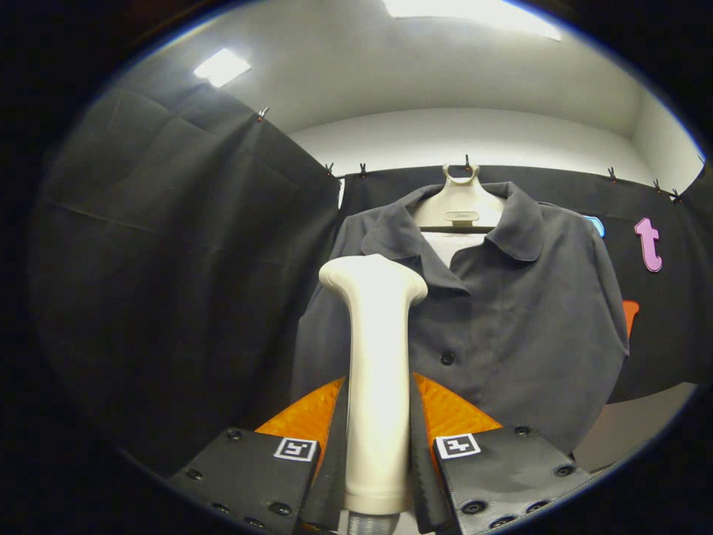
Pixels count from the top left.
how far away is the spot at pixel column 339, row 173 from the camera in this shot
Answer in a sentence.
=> The camera is 61.4 inches from the spot at pixel column 339, row 173.
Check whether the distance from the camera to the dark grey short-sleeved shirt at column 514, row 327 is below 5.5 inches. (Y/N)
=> N.
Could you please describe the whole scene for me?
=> A dark grey collared garment hangs on a pale hanger in front of black cloth that is clipped up around the space. In the foreground, a gripper with orange and black fingers holds a cream-coloured handle with a flared top. A pink letter t and parts of other colourful shapes are visible on the right, and there are bright lights on the ceiling.
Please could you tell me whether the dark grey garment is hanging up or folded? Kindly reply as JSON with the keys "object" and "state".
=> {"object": "dark grey garment", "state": "hanging up"}
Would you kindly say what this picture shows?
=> It shows a gripper holding a cream-coloured handled object in front of a dark grey collared garment on a hanger, with black cloth behind.
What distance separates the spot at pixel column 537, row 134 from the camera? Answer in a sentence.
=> It's roughly 49.2 inches from the lens.
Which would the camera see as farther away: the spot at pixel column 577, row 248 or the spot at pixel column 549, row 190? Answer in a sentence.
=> The spot at pixel column 549, row 190 is the more distant one.
